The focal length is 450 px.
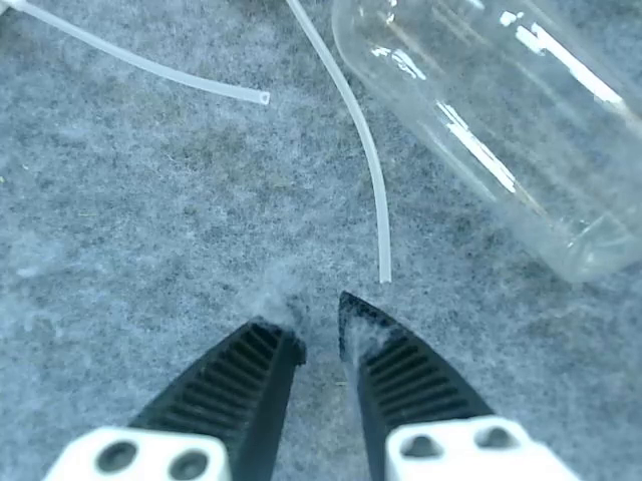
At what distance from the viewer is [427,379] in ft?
0.306

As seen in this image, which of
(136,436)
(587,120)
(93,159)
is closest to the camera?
(136,436)

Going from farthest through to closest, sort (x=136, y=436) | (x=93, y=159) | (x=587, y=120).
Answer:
(x=93, y=159) → (x=587, y=120) → (x=136, y=436)

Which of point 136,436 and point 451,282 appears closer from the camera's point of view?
point 136,436

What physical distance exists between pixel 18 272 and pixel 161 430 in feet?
0.291

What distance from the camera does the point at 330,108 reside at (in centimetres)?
13.5

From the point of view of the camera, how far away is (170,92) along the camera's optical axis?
13.9 cm

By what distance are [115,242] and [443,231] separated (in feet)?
0.319

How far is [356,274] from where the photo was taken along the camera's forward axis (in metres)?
0.131

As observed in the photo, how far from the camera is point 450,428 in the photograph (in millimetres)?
76

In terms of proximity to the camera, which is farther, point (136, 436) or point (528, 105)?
point (528, 105)

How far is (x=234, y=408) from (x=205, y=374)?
0.011 meters

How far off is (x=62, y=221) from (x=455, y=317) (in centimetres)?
12.0

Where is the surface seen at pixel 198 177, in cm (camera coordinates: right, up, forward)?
(-3.7, 1.8, 13.6)

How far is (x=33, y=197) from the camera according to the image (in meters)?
0.140

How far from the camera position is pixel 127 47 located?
14.1 cm

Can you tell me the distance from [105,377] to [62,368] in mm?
14

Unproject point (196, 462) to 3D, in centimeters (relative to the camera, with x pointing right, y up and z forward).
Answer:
(-2.0, -3.6, 7.2)

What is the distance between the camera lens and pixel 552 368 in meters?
0.126

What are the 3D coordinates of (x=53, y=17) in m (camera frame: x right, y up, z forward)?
(-0.084, 0.070, 0.143)

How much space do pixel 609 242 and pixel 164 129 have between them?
0.130m

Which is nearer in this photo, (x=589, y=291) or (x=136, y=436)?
(x=136, y=436)

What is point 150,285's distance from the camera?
0.135 metres
